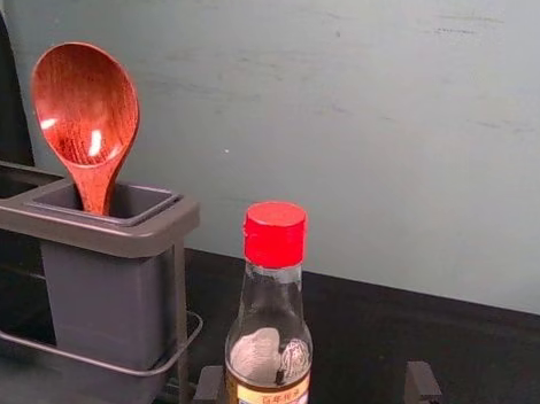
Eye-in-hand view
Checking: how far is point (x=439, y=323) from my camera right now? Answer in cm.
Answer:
42.4
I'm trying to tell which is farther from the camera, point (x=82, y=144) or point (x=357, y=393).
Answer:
point (x=357, y=393)
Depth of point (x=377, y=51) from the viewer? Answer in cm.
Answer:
68.2
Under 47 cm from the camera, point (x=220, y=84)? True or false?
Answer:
False
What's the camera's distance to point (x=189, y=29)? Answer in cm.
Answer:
75.7
